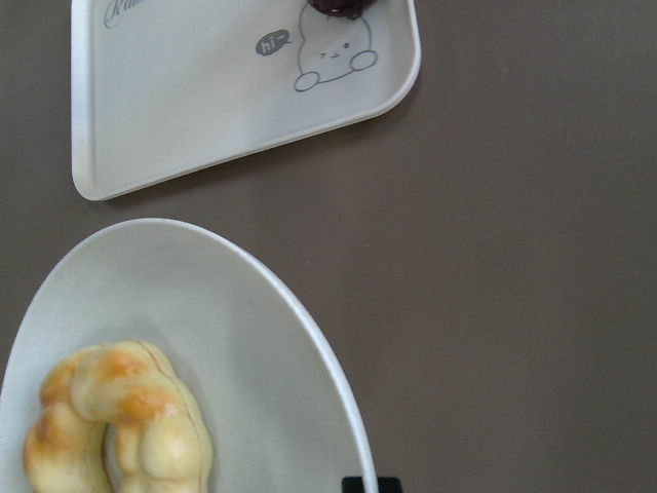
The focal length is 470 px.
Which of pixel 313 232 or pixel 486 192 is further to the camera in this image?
pixel 313 232

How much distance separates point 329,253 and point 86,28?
328mm

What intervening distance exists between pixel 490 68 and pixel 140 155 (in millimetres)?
271

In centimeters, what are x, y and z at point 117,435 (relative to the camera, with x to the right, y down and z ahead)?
(-9.1, 8.2, 20.2)

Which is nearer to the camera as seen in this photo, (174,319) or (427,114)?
(174,319)

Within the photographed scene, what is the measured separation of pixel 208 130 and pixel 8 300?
10.88 inches

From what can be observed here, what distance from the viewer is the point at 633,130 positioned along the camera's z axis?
231mm

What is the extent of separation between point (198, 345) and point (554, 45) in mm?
235

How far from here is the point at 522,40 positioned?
0.259 meters

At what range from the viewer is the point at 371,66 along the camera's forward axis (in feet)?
0.966

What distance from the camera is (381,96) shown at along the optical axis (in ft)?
0.949

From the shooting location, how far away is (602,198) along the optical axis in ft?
0.770

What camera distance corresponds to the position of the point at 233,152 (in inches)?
13.35

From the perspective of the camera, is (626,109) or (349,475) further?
(626,109)

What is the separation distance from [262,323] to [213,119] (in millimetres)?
217

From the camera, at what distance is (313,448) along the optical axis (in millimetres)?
169

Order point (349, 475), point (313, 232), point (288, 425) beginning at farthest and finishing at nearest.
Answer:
point (313, 232)
point (288, 425)
point (349, 475)

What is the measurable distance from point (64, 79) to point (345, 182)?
321mm

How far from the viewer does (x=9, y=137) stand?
1.574 ft

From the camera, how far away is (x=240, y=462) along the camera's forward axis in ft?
0.635

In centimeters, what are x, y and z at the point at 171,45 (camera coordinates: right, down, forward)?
(-12.6, -15.9, 37.9)

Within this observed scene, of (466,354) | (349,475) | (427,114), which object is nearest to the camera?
(349,475)

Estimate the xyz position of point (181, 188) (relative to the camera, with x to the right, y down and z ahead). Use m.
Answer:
(-0.114, -0.043, 0.365)
